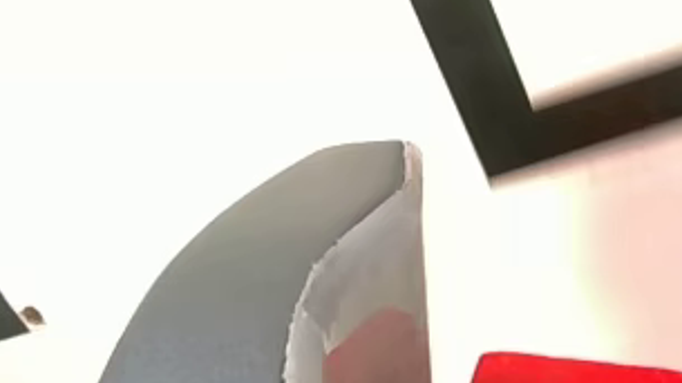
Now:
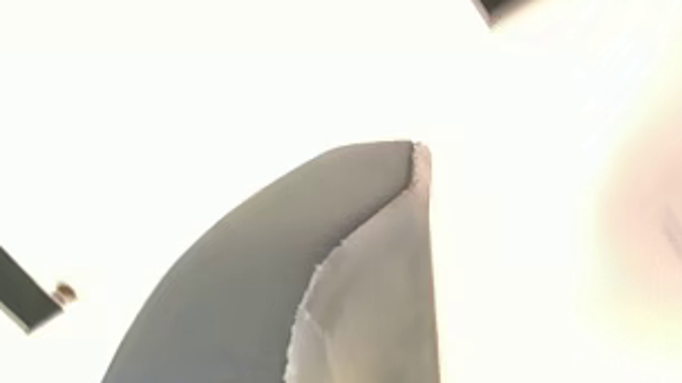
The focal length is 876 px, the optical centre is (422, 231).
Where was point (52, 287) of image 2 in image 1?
[21, 308]
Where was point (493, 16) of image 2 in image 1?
[494, 180]
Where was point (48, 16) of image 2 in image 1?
[63, 73]
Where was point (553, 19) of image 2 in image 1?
[551, 194]
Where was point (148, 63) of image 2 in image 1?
[153, 139]
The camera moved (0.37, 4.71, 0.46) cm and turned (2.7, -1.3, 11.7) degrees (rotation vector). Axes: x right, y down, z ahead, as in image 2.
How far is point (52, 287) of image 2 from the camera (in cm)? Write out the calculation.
In image 1: (21, 308)
Lens distortion: small
Corrected for the turn = (21, 308) rotated by (-2.7, 1.3, -11.7) degrees = (70, 426)
Shift in y = 426 - 287 = 139 px
Pixels from centre = 426 - 231 = 195 px
Depth = (focal length * move down - pixels from centre * move ahead) / shift = (876 * 4.71 - 195 * 0.46) / 139 = (4125.96 - 89.7) / 139 = 4036.26 / 139 = 29.0 cm
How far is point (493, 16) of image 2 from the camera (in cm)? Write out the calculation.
In image 1: (494, 180)
Lens distortion: small
Corrected for the turn = (494, 180) rotated by (-2.7, 1.3, -11.7) degrees = (506, 205)
Shift in y = 205 - 16 = 189 px
Pixels from centre = 205 - 231 = -26 px
Depth = (focal length * move down - pixels from centre * move ahead) / shift = (876 * 4.71 - (-26) * 0.46) / 189 = (4125.96 - (-11.96)) / 189 = 4137.92 / 189 = 21.9 cm
